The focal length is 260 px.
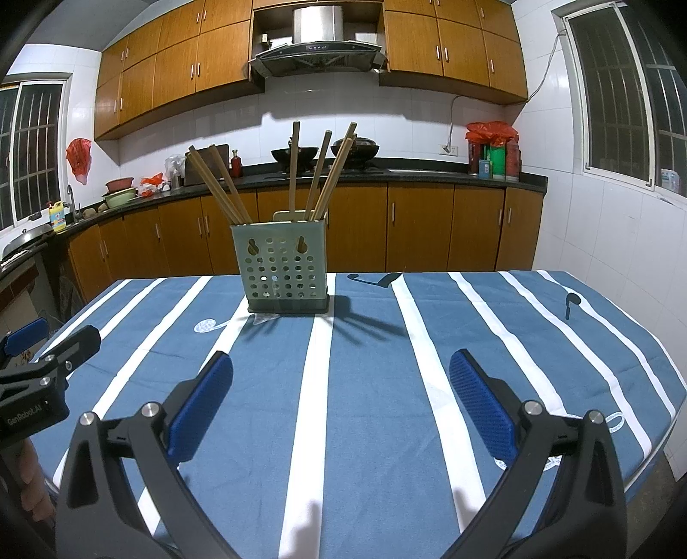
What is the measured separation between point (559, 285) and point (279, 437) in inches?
24.18

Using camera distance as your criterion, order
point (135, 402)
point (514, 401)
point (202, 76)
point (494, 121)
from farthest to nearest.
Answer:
point (494, 121), point (202, 76), point (135, 402), point (514, 401)

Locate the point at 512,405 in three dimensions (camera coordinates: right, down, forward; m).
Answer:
(0.056, 0.041, 0.067)

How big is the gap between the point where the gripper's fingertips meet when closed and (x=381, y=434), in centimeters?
13.2

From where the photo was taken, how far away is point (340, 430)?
0.213 metres

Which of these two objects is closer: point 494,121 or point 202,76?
point 202,76

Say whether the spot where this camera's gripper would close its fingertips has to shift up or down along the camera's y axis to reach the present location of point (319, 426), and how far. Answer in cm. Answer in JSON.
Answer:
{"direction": "down", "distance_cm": 9.8}

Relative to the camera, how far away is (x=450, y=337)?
0.330 m

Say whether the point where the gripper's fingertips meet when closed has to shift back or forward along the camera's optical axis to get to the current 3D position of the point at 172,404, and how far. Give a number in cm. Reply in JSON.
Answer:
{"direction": "back", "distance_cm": 6.4}

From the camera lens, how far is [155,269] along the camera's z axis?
1.611m

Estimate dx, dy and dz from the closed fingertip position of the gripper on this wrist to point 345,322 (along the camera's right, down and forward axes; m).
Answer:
(0.005, 0.023, 0.246)

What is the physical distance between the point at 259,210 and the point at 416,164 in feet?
4.051

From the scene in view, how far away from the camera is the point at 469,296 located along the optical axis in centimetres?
43.3

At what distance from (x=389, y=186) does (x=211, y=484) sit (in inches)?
58.90

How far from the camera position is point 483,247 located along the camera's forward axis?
5.137 ft

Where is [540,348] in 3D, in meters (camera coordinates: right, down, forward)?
(0.279, 0.095, 0.283)

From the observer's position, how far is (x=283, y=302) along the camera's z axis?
39.2cm

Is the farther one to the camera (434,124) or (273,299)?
(434,124)

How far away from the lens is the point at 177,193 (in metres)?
1.420

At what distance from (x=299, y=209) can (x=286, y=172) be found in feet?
1.152

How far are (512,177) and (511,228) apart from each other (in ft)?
1.639

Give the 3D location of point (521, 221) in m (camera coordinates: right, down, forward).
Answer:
(1.239, -0.403, 1.473)

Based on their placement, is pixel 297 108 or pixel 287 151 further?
pixel 297 108

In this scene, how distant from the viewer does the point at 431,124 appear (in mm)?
1728

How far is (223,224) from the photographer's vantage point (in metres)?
1.489

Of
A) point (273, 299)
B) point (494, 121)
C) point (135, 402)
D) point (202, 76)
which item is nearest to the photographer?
point (135, 402)
